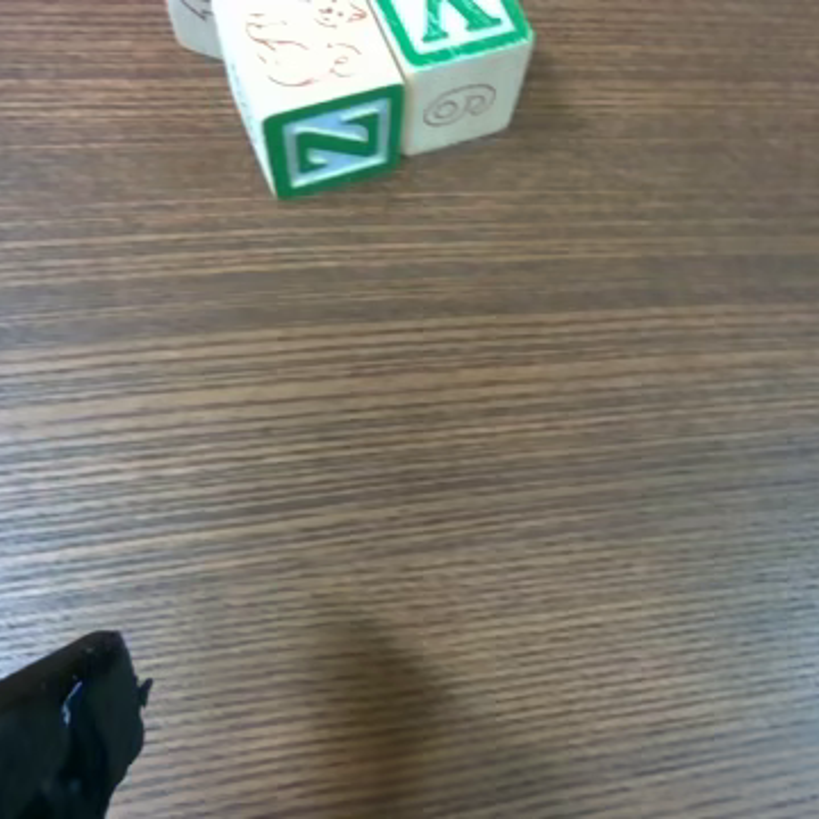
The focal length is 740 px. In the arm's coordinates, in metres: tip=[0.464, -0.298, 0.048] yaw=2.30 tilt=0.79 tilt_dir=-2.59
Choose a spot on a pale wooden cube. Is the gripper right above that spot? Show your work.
Pale wooden cube: at (462, 42)
Where the gripper would land: (443, 665)
Gap right in the image ≈ -0.003 m
Gap up in the image ≈ 0.124 m
Image right, in the arm's axes = (cos(yaw), sin(yaw)) = (cos(2.30), sin(2.30)) = (-0.666, 0.746)
Image up, in the arm's axes = (-sin(yaw), cos(yaw)) = (-0.746, -0.666)
Move = gap right × image right + gap up × image up = -0.003 × (-0.666, 0.746) + 0.124 × (-0.746, -0.666) = (-0.091, -0.085) m
Target = tip + move = (0.464, -0.298) + (-0.091, -0.085) = (0.373, -0.383) m
Distance to move = √((-0.091)² + (-0.085)²) = 0.125 m
Lined up (within 0.02 m)? 0.125 ≥ 0.02, so no
